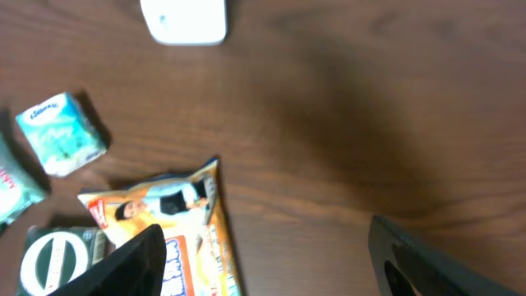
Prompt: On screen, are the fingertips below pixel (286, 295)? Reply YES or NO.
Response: NO.

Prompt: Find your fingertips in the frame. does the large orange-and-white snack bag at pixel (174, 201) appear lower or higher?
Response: Higher.

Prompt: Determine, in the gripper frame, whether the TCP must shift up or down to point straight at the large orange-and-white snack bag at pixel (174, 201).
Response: Down.

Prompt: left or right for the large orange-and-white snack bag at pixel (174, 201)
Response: Left.

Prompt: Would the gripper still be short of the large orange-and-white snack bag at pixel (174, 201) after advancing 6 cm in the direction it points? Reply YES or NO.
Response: YES.

